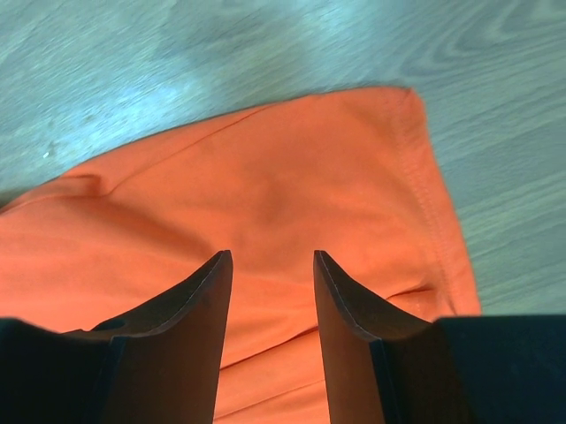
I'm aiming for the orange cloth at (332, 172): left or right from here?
Right, as far as I can tell.
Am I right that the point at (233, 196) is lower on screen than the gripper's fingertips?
No.
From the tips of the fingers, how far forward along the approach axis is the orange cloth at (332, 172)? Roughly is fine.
The orange cloth at (332, 172): 6 centimetres.
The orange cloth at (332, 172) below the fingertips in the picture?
No.
